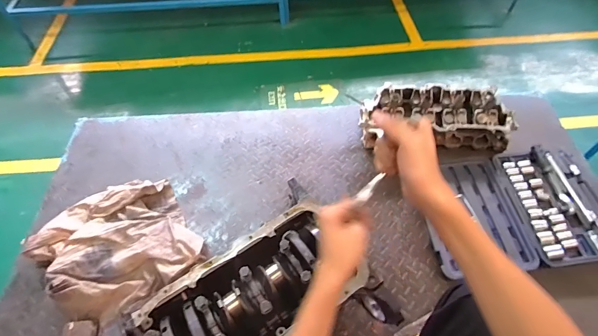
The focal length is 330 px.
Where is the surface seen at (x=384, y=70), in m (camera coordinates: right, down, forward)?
(0.597, -0.681, 2.266)

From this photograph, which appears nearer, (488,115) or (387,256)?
(387,256)

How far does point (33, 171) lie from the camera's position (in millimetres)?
1814

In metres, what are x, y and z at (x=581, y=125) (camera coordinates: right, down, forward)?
(1.685, -0.256, 1.870)

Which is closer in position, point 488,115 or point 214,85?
point 488,115

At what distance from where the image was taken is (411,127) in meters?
0.380

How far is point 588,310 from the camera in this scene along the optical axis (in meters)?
0.861

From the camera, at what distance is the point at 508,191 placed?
3.219 feet

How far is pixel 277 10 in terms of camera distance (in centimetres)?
245.4

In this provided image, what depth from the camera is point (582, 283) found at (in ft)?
2.829

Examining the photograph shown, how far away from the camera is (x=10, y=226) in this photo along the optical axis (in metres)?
1.785

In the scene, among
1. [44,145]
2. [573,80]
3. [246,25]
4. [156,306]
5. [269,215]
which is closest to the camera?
[156,306]

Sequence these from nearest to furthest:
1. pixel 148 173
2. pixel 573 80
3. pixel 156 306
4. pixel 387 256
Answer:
pixel 156 306 → pixel 387 256 → pixel 148 173 → pixel 573 80

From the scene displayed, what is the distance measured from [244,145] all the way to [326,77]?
129.1 cm

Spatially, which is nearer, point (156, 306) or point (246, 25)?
point (156, 306)

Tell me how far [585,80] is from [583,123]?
0.353 metres

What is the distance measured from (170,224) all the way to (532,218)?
1047 millimetres

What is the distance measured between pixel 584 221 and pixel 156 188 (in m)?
1.259

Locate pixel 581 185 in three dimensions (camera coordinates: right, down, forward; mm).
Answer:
(862, 54, 966)

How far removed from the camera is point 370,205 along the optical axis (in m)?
1.021

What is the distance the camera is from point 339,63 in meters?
2.294

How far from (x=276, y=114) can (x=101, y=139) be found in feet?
1.995

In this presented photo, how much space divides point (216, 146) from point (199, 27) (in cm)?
180.4
